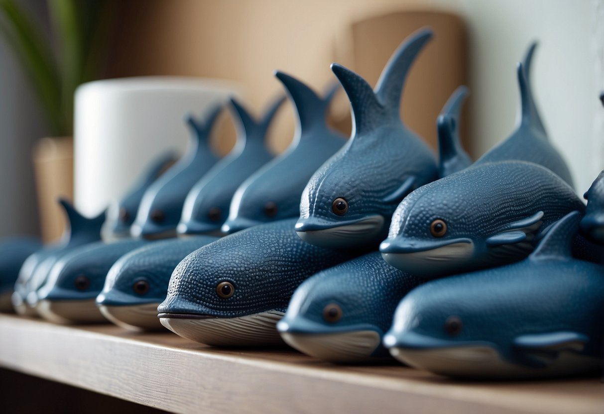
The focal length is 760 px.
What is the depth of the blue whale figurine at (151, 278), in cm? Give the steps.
Opposite edges: (184, 236), (127, 329)
Physical size ≈ 9.5 cm
Apparent size = √((184 - 127)² + (329 - 236)²) = 109 px
Distance = focal length · physical size / apparent size = 760 · 9.5 / 109 = 66.2 cm
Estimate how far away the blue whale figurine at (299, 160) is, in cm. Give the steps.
Opposite edges: (281, 70), (225, 234)
Physical size ≈ 14.8 cm
Apparent size = √((281 - 225)² + (234 - 70)²) = 173 px
Distance = focal length · physical size / apparent size = 760 · 14.8 / 173 = 65.0 cm
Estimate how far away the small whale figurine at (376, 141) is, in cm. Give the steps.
Opposite edges: (414, 34), (365, 246)
Physical size ≈ 15.0 cm
Apparent size = √((414 - 365)² + (246 - 34)²) = 218 px
Distance = focal length · physical size / apparent size = 760 · 15.0 / 218 = 52.3 cm
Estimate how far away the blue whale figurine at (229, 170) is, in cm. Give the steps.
Opposite edges: (279, 97), (217, 235)
Physical size ≈ 14.9 cm
Apparent size = √((279 - 217)² + (235 - 97)²) = 151 px
Distance = focal length · physical size / apparent size = 760 · 14.9 / 151 = 75.0 cm
